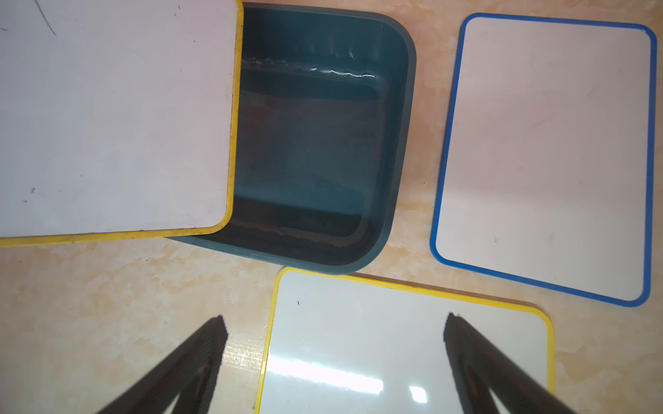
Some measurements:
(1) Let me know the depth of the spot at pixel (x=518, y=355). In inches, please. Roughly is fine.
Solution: 10 in
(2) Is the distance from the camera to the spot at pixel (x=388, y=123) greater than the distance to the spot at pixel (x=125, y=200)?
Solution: Yes
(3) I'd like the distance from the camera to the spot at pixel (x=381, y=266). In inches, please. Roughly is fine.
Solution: 11 in
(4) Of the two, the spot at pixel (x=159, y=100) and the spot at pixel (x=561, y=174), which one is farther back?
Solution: The spot at pixel (x=561, y=174)
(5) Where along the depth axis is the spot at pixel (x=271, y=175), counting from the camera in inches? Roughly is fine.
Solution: 12 in
